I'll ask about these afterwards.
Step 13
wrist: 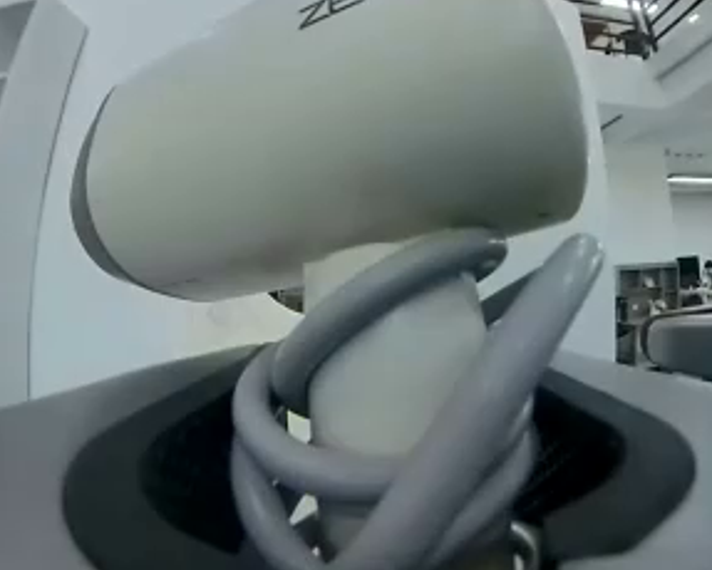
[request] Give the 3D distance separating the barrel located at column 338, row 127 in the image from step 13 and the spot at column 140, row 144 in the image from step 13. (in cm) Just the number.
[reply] 6.4
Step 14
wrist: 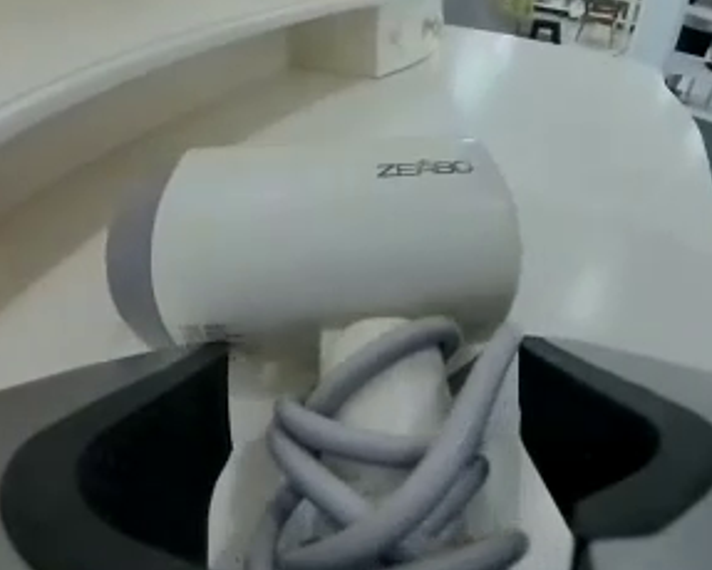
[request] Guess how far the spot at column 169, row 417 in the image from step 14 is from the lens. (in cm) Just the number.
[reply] 9.0
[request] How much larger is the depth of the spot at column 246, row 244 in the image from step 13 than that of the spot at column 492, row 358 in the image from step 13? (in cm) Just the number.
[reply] 2.6
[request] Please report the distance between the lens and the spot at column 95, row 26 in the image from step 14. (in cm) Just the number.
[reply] 18.3
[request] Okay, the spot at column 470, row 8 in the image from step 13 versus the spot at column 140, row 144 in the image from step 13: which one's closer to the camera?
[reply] spot at column 470, row 8 in the image from step 13
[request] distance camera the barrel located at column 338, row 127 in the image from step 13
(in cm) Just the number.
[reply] 7.9
